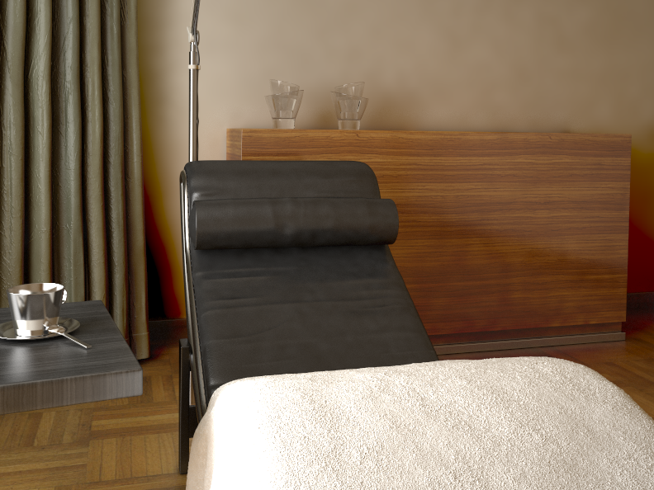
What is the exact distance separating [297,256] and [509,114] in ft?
5.85

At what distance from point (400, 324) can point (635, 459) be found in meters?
0.90

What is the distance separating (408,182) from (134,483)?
1.47m

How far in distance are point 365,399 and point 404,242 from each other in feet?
6.00

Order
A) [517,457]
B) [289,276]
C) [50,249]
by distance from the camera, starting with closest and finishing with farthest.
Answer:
[517,457]
[289,276]
[50,249]

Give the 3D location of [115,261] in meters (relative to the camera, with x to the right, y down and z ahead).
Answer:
(-0.77, 0.06, 2.69)

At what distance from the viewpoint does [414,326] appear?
187cm

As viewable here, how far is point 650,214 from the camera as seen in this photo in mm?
3672

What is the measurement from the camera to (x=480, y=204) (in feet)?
9.60

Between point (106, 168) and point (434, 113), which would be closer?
point (106, 168)

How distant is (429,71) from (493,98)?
0.34 m

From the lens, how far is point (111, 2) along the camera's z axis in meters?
2.57

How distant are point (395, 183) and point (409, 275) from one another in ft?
1.20

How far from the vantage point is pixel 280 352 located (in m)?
1.74

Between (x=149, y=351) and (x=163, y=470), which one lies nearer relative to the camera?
(x=163, y=470)

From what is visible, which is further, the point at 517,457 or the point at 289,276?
the point at 289,276

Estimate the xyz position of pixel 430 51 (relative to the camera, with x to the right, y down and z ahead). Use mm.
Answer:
(471, -877, 3233)

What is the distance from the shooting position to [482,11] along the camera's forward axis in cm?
327

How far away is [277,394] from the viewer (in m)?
1.08

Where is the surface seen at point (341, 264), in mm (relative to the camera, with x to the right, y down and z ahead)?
(40, 52, 2017)

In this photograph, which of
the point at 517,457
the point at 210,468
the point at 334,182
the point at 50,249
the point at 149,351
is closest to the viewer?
the point at 517,457

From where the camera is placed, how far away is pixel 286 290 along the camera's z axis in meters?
1.90

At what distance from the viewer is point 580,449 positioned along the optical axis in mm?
1007
